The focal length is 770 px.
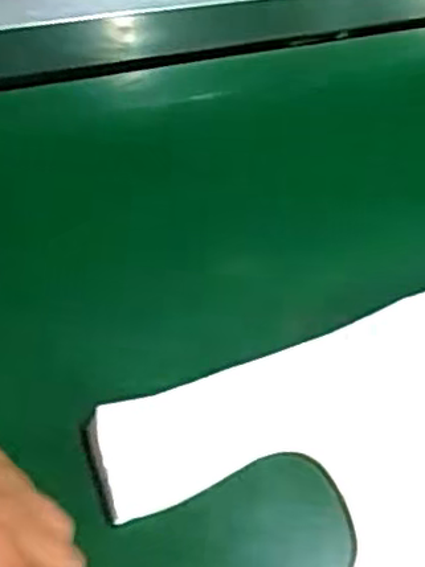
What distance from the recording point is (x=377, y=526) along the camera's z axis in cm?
41.5

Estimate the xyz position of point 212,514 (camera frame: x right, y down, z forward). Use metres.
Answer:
(-0.001, 0.114, 0.409)

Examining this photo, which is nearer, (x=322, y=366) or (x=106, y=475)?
(x=106, y=475)

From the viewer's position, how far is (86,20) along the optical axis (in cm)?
53.1

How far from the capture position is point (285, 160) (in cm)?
67.1

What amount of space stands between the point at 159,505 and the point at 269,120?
35.4cm

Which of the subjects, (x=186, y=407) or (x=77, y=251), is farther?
(x=77, y=251)

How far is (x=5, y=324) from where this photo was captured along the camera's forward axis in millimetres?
733

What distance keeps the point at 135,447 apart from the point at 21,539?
0.084 meters

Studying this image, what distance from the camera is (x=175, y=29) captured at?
56.8cm

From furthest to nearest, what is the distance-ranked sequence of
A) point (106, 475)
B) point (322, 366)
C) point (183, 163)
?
point (183, 163) → point (322, 366) → point (106, 475)

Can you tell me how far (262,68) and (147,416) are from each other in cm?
32.5

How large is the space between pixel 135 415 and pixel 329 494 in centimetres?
10.7

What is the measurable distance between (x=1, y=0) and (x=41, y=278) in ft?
0.921

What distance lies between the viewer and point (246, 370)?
449 millimetres

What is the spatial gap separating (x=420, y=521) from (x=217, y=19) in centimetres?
37.3

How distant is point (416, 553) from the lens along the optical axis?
409 mm

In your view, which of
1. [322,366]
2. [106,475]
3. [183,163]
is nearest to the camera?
[106,475]

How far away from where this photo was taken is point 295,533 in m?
0.409

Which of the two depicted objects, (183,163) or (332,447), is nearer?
(332,447)

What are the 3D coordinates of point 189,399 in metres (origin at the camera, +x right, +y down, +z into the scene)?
(-0.013, 0.061, 0.432)

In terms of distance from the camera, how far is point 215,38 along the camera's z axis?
0.591 m

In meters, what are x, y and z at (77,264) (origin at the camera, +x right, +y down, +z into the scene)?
(-0.126, -0.018, 0.712)
